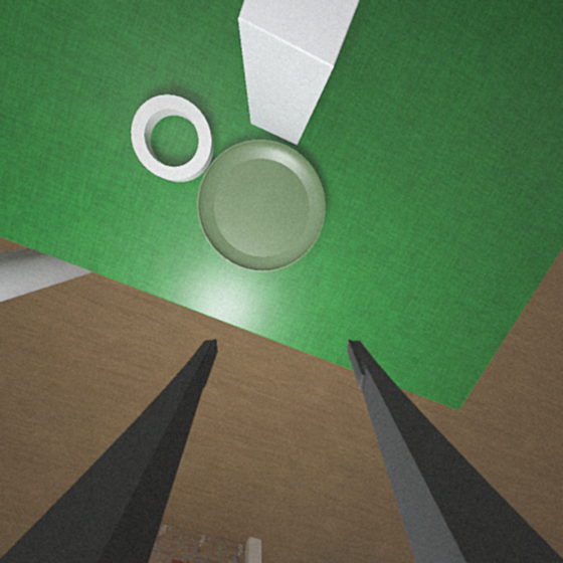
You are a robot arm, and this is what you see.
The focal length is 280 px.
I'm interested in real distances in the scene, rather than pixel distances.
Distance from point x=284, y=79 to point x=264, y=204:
19.8 cm
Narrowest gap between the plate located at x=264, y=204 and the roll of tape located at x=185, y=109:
0.5 cm
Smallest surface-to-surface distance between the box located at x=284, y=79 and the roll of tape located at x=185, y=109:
6.1 cm
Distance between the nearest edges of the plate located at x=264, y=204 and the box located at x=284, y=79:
1.2 cm
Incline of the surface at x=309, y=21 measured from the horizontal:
0°
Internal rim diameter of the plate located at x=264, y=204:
19.3 cm
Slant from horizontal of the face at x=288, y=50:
89°
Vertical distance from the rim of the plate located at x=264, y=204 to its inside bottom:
1.5 cm
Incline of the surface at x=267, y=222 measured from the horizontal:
0°
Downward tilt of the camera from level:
76°
